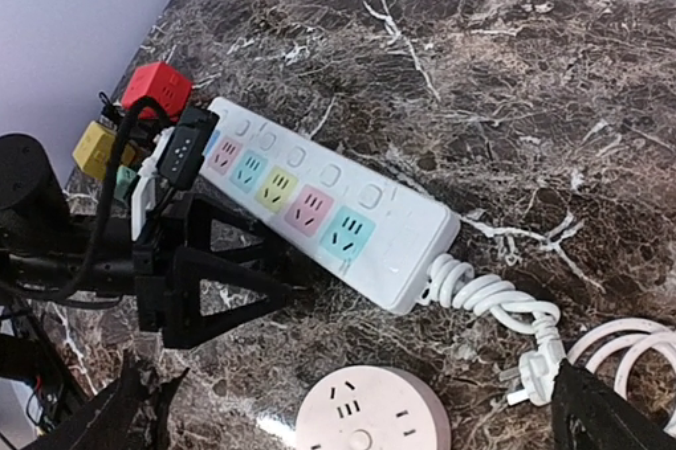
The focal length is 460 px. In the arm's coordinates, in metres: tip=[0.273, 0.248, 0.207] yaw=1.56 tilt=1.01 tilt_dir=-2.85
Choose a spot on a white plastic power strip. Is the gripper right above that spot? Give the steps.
White plastic power strip: at (395, 246)
Spot straight below the gripper: (509, 389)
Error right in the image ≈ -0.063 m
Error up in the image ≈ 0.097 m
Image right, in the arm's axes = (cos(yaw), sin(yaw)) = (cos(1.56), sin(1.56)) = (0.011, 1.000)
Image up, in the arm's axes = (-sin(yaw), cos(yaw)) = (-1.000, 0.011)
Move = error right × image right + error up × image up = -0.063 × (0.011, 1.000) + 0.097 × (-1.000, 0.011) = (-0.098, -0.062) m
New position = tip + move = (0.273, 0.248) + (-0.098, -0.062) = (0.175, 0.186) m
Distance to move = √((-0.098)² + (-0.062)²) = 0.116 m
Lined up (within 0.02 m)? 0.116 ≥ 0.02, so no
